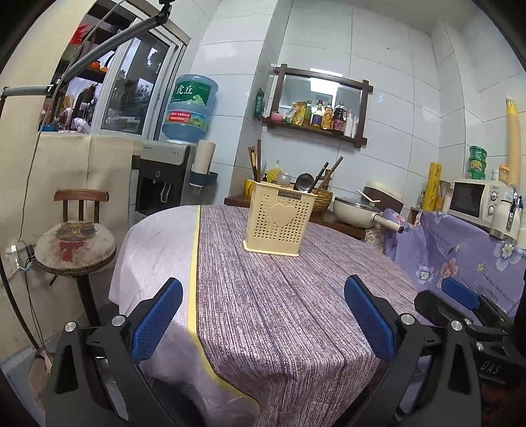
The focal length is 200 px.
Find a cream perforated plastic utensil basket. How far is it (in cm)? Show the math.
Pixel: (280, 211)
Endpoints: (248, 215), (305, 227)
Apparent span = √((305 - 248)² + (227 - 215)²) = 58 px
True span ≈ 13.3 cm
Depth = focal length × true span / apparent span = 200 × 13.3 / 58 = 45.9 cm
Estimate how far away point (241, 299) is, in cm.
27.3
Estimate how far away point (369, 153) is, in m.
1.28
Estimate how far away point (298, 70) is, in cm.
122.3
